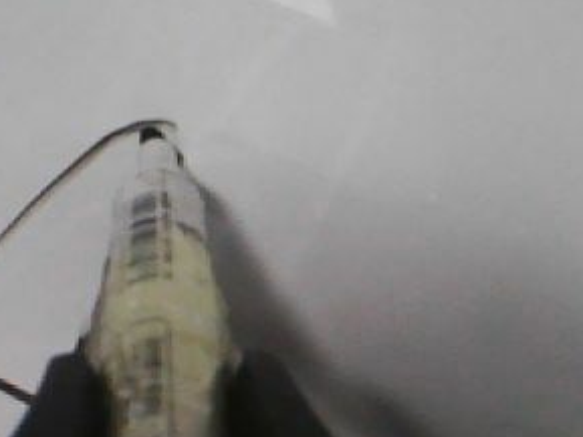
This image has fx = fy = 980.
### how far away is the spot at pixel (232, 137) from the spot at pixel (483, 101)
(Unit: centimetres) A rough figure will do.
roughly 5 cm

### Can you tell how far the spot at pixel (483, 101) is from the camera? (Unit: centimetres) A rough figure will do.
I'd say 15 cm.

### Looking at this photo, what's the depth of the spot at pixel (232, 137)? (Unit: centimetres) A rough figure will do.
17 cm, roughly.

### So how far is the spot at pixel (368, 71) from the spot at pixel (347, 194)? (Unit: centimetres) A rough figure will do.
I get 2 cm.

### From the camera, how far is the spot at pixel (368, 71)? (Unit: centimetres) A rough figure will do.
It's 16 cm away.

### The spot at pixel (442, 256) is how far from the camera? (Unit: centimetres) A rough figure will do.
It's roughly 16 cm from the lens.

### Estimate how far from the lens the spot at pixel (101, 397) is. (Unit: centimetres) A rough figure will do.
Roughly 10 cm from the viewpoint.

